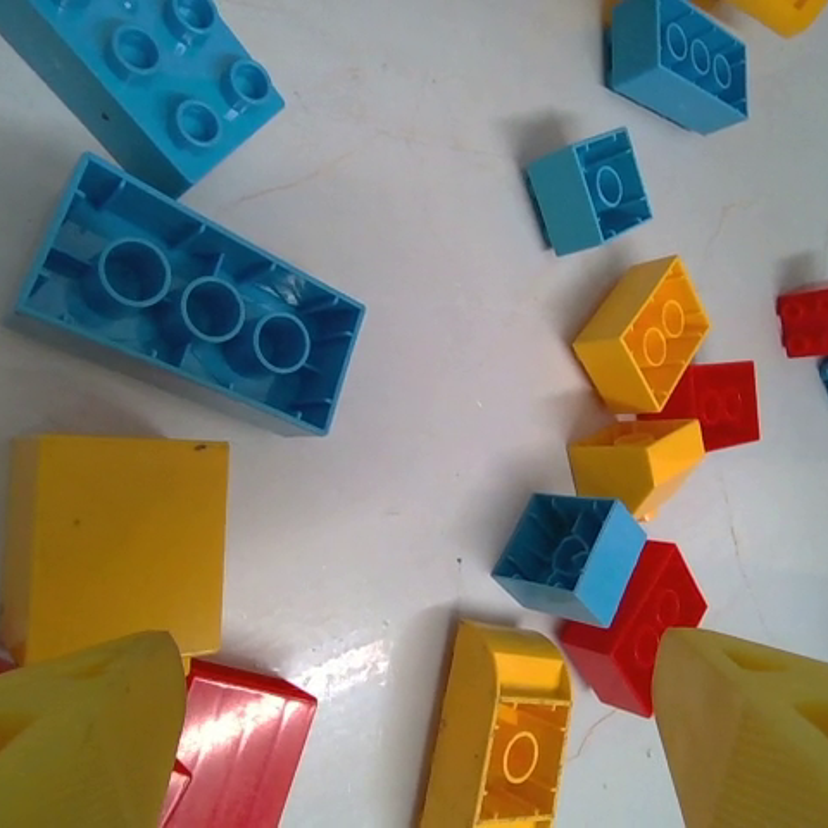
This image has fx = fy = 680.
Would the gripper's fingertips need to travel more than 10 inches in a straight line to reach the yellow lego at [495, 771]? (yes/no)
No.
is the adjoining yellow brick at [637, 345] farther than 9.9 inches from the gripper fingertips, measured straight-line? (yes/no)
No.
